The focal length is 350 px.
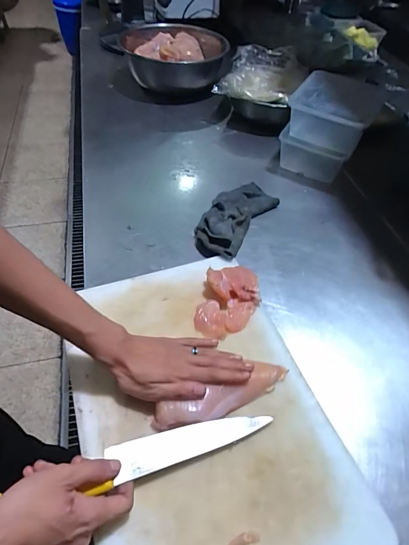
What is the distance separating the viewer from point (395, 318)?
22.04 inches

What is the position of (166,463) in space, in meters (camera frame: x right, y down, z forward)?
(-0.042, 0.211, 0.385)

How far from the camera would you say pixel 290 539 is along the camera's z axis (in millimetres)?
363

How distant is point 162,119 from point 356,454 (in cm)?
88.6

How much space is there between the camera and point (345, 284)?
60.7cm

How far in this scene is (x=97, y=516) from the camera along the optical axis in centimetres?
32.3

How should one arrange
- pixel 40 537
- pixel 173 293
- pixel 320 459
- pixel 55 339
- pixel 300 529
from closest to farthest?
pixel 40 537 < pixel 300 529 < pixel 320 459 < pixel 173 293 < pixel 55 339

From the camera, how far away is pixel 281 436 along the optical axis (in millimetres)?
424

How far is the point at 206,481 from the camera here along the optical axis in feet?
1.295

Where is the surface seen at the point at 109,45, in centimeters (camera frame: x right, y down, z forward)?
(-33.7, -80.3, 123.2)

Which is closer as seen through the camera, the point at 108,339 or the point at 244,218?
the point at 108,339

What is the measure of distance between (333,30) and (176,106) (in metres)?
0.816

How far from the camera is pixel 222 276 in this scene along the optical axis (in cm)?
55.5

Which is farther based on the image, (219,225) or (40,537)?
(219,225)

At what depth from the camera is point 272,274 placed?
2.016 ft

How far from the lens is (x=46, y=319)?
0.384 m

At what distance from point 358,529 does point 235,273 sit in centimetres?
35.5

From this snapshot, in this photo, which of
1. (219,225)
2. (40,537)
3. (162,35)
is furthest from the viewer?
(162,35)

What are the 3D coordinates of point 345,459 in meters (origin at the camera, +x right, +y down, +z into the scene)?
(0.171, 0.225, 0.421)

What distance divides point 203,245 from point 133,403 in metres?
0.303

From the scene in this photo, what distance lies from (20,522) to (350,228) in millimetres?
689

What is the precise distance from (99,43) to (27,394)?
1.311 meters
